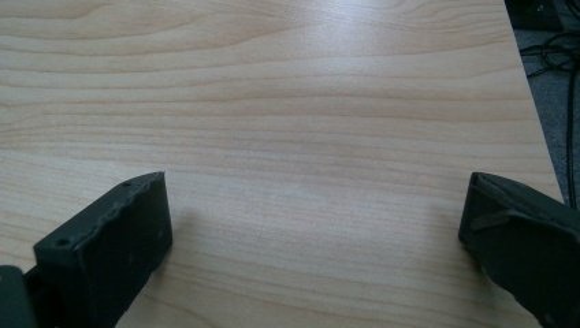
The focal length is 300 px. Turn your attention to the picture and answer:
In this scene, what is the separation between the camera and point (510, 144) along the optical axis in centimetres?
10.9

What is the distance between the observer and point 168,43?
0.136 metres

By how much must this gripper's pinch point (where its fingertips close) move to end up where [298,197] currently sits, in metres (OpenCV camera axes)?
(-0.006, 0.003, -0.011)

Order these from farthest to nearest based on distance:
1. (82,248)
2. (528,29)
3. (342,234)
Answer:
(528,29), (342,234), (82,248)

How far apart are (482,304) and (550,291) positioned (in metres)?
0.032

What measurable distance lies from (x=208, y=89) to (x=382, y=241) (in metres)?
0.089

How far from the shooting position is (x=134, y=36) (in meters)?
0.138

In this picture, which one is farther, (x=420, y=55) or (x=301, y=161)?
(x=420, y=55)

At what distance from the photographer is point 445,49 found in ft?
0.428

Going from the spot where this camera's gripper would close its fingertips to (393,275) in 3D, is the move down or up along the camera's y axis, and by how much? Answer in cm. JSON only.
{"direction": "down", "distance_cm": 2.5}

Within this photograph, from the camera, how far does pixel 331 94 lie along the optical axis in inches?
4.74

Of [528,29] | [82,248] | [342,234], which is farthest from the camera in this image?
[528,29]

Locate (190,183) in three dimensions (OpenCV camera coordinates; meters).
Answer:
(-0.034, 0.007, 0.104)

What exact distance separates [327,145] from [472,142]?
5.4 centimetres

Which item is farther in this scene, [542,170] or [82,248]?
[542,170]

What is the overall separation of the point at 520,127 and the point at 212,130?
11.7 centimetres

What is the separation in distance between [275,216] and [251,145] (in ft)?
0.095

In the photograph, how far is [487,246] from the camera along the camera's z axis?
0.074m

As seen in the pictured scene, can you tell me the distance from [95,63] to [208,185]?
83mm

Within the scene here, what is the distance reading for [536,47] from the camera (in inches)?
32.88

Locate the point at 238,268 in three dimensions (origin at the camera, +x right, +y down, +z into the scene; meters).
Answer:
(-0.015, 0.032, 0.091)

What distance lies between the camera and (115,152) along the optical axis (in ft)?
0.364

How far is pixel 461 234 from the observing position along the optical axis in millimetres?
92

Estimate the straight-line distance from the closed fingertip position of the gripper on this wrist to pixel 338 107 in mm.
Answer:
33

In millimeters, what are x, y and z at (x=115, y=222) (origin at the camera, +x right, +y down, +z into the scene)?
(-37, 12, 63)

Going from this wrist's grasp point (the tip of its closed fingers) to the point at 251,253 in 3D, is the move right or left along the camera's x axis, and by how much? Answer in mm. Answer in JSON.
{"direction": "left", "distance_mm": 21}
